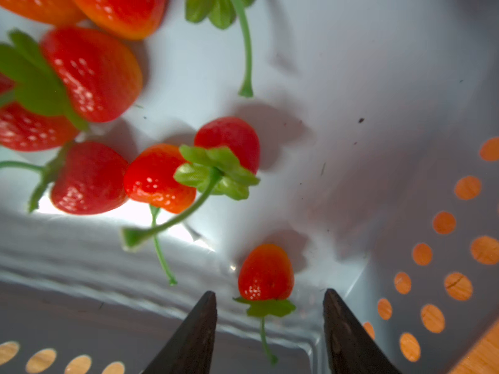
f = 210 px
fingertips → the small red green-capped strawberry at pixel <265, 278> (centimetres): 1.2
